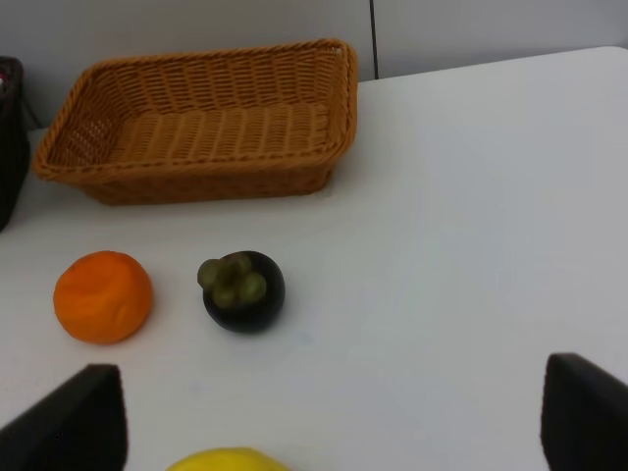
the mangosteen at pixel 243,289 sideways correction	Left by 45 mm
estimated depth of the mangosteen at pixel 243,289	421 mm
